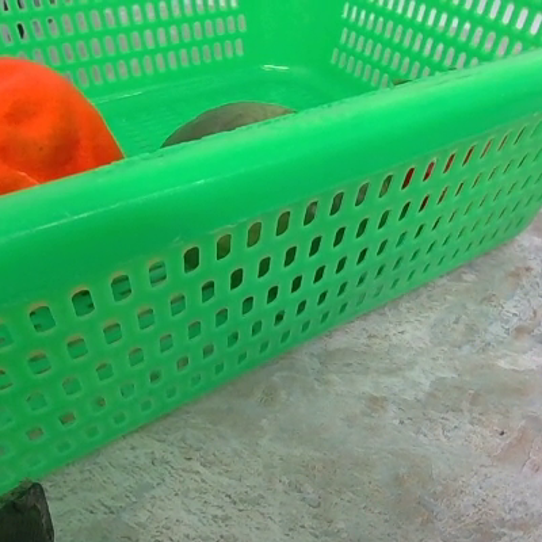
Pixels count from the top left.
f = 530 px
To aim the arm at the green basket at (44, 319), jog it 5 cm left and 3 cm up.
